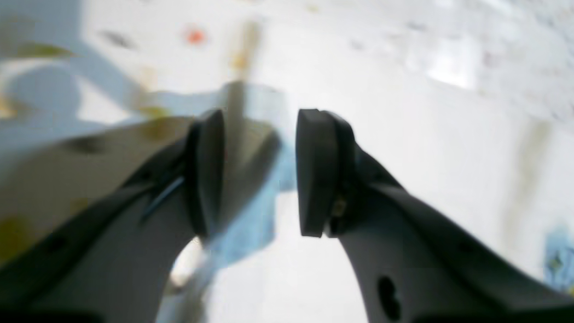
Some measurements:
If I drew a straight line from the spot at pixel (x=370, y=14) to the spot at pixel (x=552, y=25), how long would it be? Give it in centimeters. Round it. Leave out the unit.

19

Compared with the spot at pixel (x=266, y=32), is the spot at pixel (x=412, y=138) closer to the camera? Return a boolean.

False

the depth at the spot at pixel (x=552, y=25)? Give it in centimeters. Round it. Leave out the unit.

24

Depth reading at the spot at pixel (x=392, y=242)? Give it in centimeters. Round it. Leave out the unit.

7

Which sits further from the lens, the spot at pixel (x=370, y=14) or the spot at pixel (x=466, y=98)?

spot at pixel (x=466, y=98)

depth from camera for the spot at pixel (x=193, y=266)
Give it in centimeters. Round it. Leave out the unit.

11

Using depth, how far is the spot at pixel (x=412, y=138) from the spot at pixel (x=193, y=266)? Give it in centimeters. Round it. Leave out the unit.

13

